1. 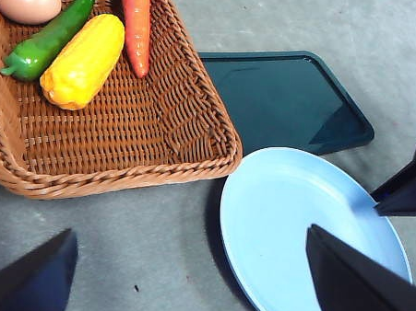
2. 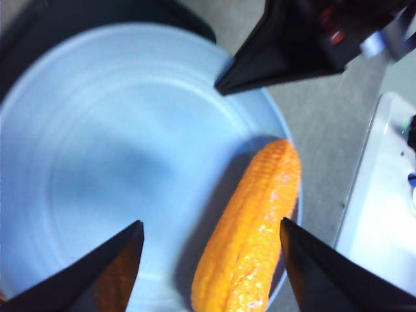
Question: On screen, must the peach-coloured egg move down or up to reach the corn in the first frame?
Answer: down

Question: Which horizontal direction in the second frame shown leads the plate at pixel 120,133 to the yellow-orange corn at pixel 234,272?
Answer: right

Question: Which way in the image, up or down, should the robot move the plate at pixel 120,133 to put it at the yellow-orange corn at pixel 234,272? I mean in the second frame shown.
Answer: down

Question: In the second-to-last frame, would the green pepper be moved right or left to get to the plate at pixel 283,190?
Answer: right

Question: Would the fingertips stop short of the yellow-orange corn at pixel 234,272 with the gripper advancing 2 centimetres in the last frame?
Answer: yep

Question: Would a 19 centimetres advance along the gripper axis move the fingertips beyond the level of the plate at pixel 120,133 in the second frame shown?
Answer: yep

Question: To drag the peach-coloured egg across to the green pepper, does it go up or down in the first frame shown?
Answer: down

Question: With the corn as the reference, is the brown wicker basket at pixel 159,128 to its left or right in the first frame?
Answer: right

